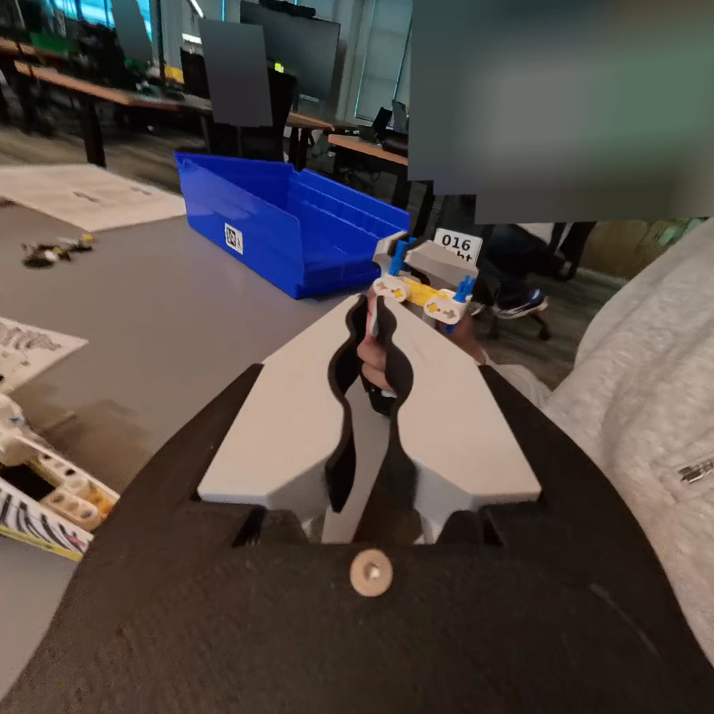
[INFO] the grey table at (161, 297) range from camera: 38.9 centimeters
[INFO] larger camera distance the blue bin at (284, 228) or the part-built white lego model at (23, 471): the blue bin
[INFO] viewer distance to the spot at (494, 450): 7.2 centimeters
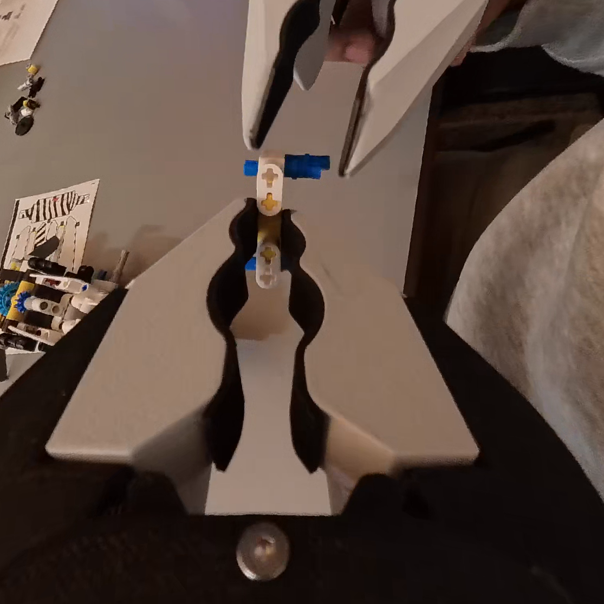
[INFO] the partly built model at (38, 302) range from camera: 24.4 centimeters
[INFO] larger camera distance the grey table at (144, 71) or the white lego beam at (270, 183): the grey table
[INFO] viewer distance to the spot at (30, 134): 41.3 centimeters
